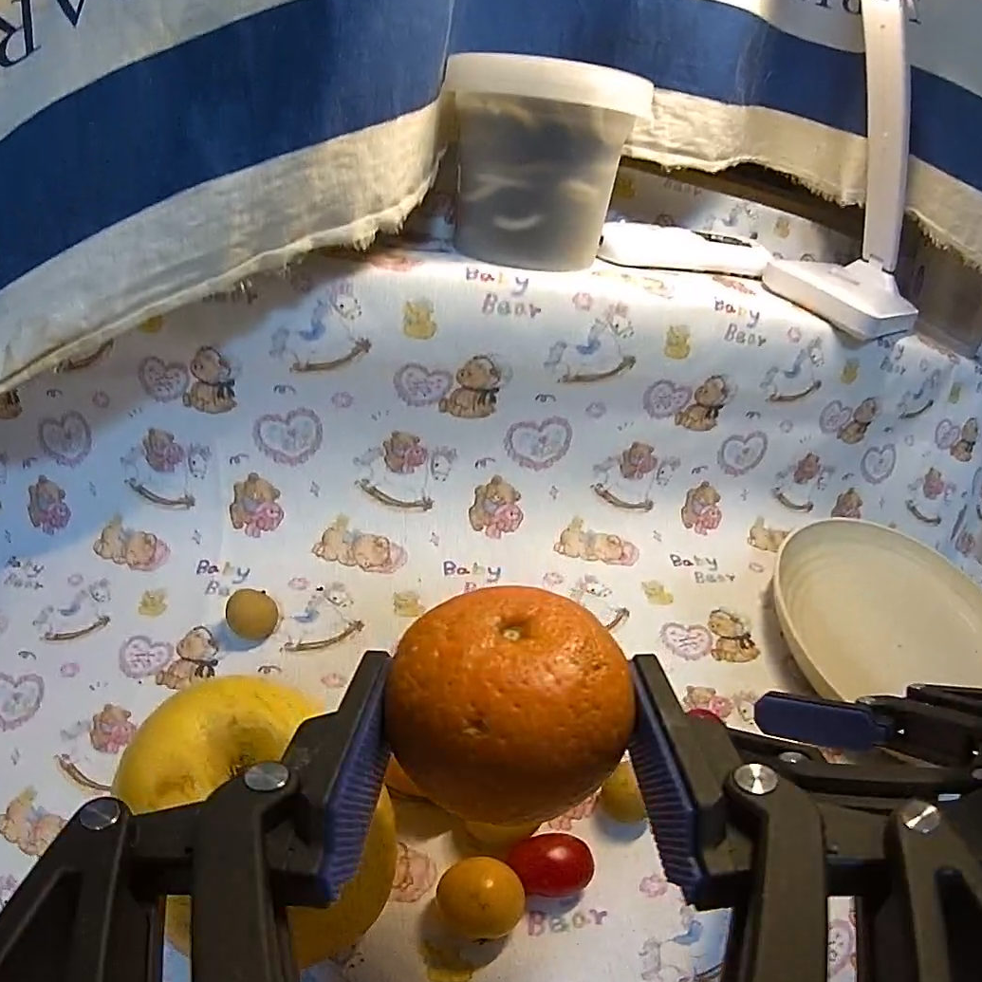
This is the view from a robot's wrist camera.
the orange located at (509, 689) width, estimated (cm): 4.5
camera proximity the teddy-bear print cloth located at (388, 433) vs the big yellow pomelo located at (230, 723): big yellow pomelo
the white desk lamp located at (857, 295) to the big yellow pomelo located at (230, 723) straight line (cm): 38.1
